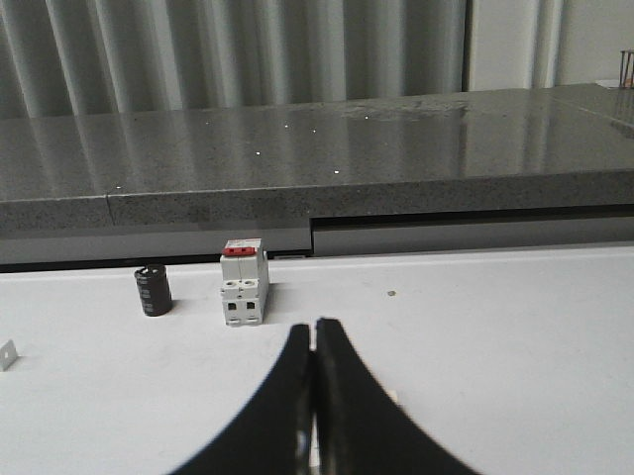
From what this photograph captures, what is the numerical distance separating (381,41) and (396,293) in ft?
2.394

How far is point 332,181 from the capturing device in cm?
55.5

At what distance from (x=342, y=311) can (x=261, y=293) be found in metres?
0.082

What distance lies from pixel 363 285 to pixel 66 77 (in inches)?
36.48

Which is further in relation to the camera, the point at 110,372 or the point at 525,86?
the point at 525,86

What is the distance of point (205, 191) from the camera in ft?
1.803

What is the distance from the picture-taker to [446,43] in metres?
1.055

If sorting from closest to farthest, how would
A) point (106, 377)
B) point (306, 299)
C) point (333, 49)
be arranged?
point (106, 377) < point (306, 299) < point (333, 49)

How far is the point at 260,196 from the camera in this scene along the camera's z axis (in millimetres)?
550

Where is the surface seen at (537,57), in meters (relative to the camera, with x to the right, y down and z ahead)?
(0.483, -0.363, 1.063)

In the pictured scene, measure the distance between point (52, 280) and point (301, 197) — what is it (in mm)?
318

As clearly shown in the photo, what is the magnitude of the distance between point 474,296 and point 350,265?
0.471 feet

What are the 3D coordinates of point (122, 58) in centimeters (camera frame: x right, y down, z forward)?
(-42.4, -37.1, 109.0)

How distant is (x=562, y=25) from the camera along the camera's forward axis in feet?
3.419

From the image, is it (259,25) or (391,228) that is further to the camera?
(259,25)

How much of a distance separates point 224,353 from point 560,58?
1005 mm

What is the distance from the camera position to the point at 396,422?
73 mm

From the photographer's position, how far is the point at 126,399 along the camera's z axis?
390mm

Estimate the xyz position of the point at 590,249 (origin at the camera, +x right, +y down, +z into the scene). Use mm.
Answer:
(318, 27, 565)

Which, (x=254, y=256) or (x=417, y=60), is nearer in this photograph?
(x=254, y=256)

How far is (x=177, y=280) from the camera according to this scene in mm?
564

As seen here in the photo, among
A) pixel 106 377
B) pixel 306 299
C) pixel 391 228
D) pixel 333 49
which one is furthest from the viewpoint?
pixel 333 49

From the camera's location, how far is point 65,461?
33.8 centimetres
